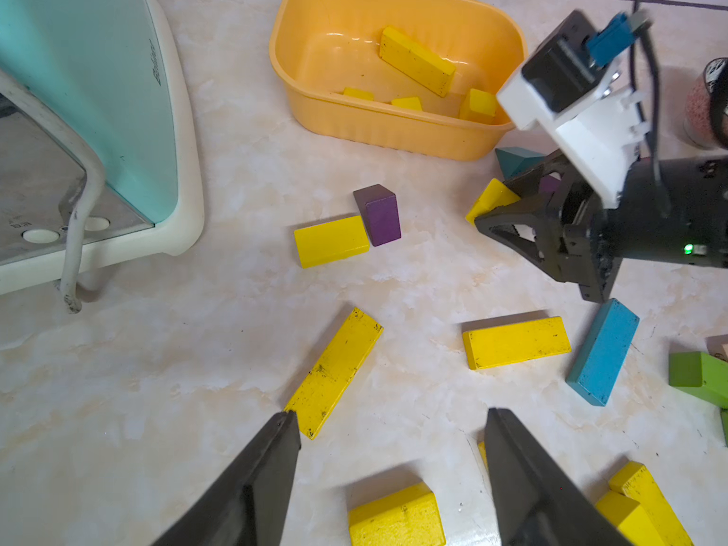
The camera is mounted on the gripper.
Which direction should the yellow cube at (478,106) be nudged, right or left, to bring it sideways toward the yellow building block at (317,395) in the picture?
A: right
B: left
B
After flipping this image so top swaps with bottom, is the yellow cube at (478,106) on the right or left?
A: right
B: left
A
